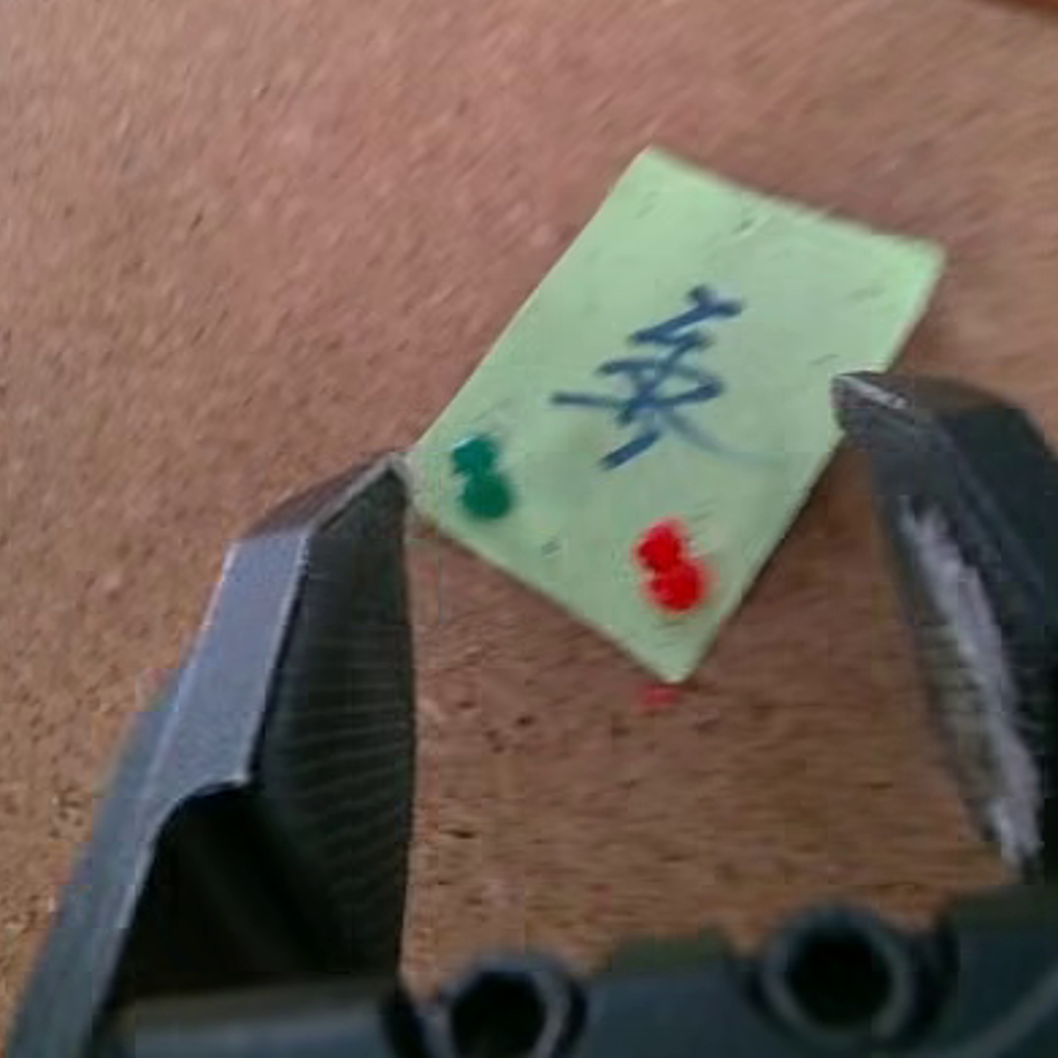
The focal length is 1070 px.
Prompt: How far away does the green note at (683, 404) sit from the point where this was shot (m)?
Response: 0.157 meters.

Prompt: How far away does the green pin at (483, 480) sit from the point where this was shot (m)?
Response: 0.155 meters.

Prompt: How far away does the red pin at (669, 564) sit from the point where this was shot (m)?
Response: 0.144 meters.

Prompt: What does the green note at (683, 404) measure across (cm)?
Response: 5.3 centimeters.

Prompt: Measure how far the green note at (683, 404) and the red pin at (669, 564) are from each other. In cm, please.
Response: 2.5 centimeters.

